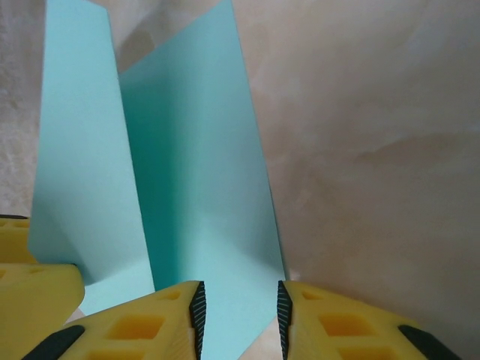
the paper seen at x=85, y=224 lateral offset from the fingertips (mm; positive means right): -58
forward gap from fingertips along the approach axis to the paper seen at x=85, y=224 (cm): 2.3
